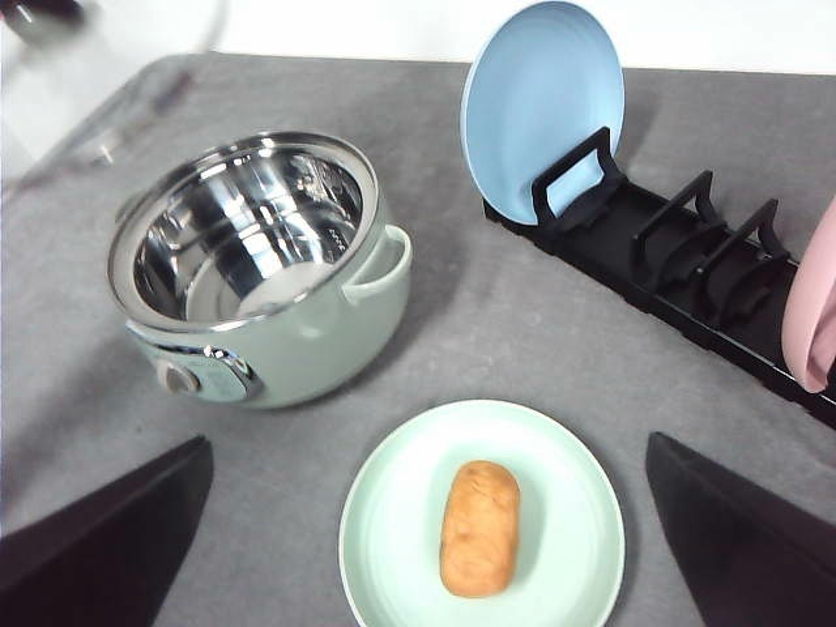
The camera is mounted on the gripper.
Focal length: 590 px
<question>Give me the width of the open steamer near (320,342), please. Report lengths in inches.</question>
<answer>Something like 8.7in.</answer>
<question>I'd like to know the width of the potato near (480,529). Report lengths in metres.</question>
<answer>About 0.050m.</answer>
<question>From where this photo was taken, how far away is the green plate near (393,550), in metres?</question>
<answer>The camera is 0.438m from the green plate near (393,550).</answer>
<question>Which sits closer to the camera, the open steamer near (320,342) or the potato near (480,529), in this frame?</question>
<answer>The potato is closer to the camera.</answer>
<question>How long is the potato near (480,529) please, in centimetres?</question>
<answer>It comes to about 8.8cm.</answer>
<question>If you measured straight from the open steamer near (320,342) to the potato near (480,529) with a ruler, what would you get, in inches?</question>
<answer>Close to 7.3in.</answer>
